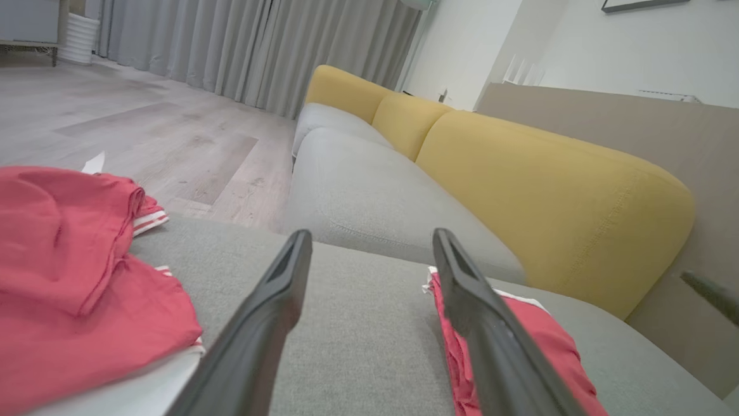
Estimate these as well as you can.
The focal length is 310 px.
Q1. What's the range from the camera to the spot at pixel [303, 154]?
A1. The range from the camera to the spot at pixel [303, 154] is 118.7 cm.

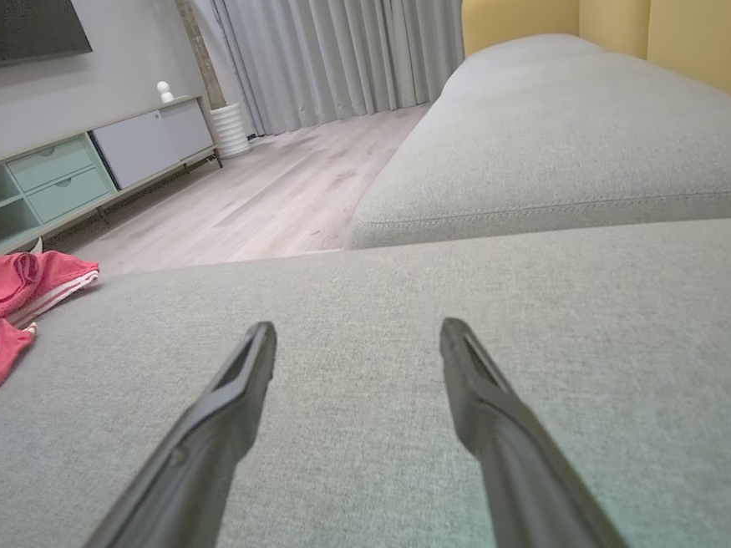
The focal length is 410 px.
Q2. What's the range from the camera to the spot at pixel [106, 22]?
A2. The range from the camera to the spot at pixel [106, 22] is 251.6 cm.

